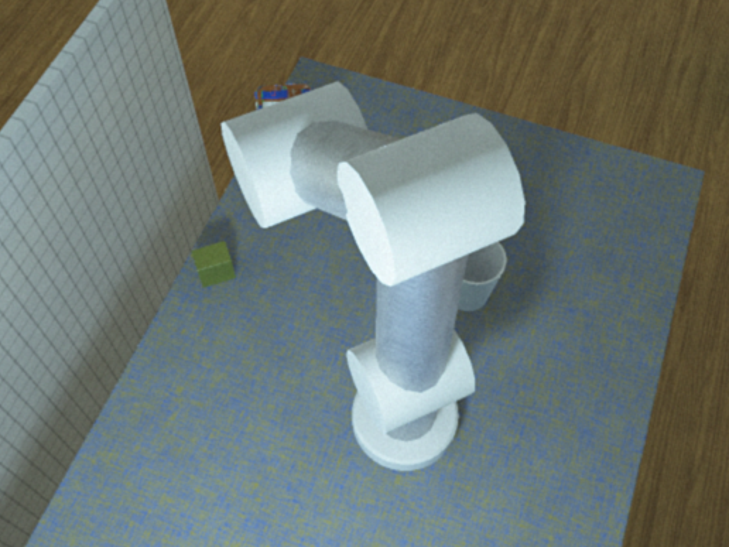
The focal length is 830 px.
Prompt: What depth would a depth sensor at the camera report for pixel (315, 173)? Reply in plain English.
Response: Somewhere near 730 mm.

Prompt: Compute the depth of the block at (214, 263) in camera coordinates. Reply in plain English.
Response: Looks like 1202 mm.

Prompt: Looking at this photo, what's the depth of pixel (242, 308)? Reply in plain English.
Response: Pixel (242, 308) sits about 1223 mm away.

Prompt: From where this photo was taken, how far away is pixel (633, 245)? Reply in plain English.
Response: 1278 mm, roughly.

Prompt: Has pixel (570, 543) got more than 1600 mm of space between it and the camera?
Response: no

Prompt: what is distance of pixel (492, 265) to the camera
Reply in plain English.
Response: The depth is 1193 mm.

